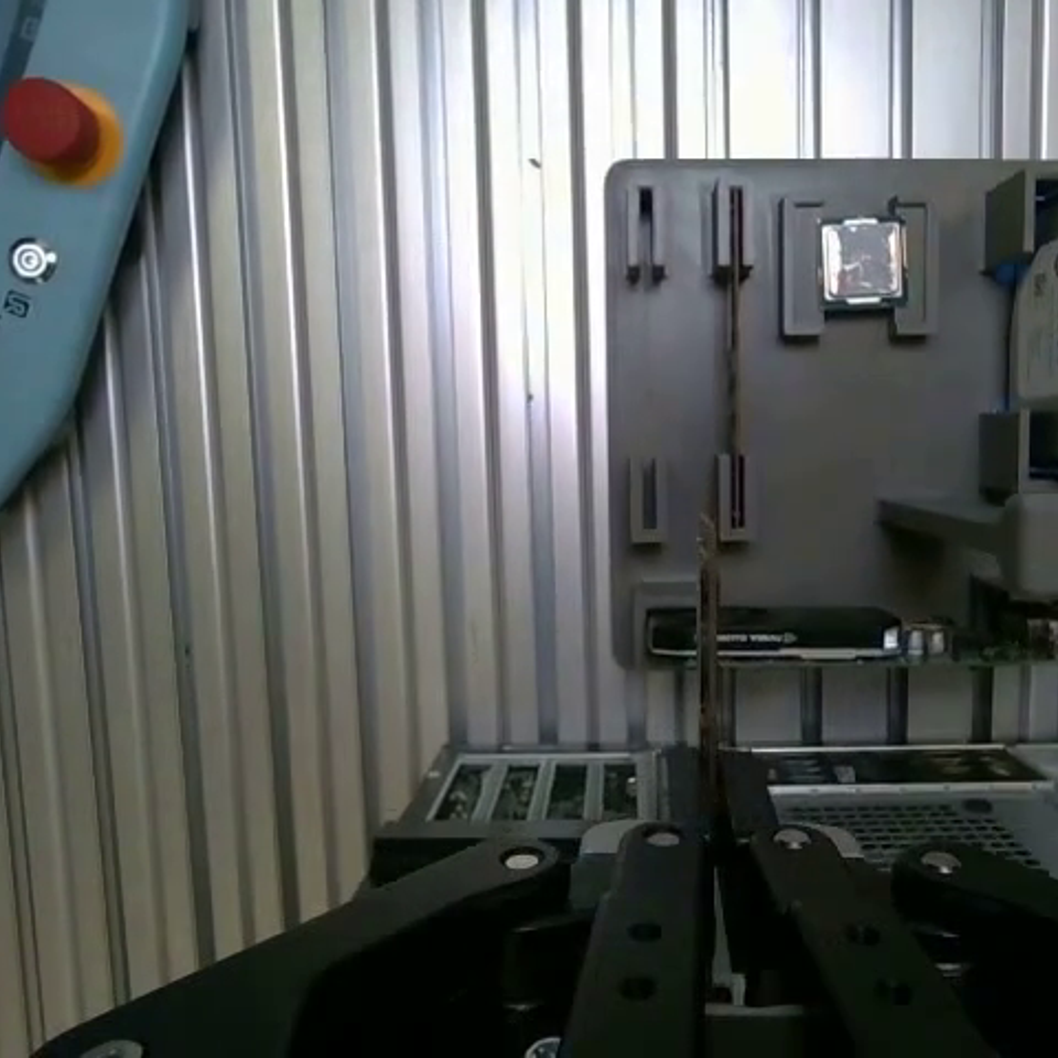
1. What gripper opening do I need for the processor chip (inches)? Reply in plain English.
Something like 1.4 inches.
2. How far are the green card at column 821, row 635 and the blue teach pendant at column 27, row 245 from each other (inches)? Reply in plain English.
Approximately 13.1 inches.
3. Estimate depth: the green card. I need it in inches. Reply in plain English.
Close to 12.1 inches.
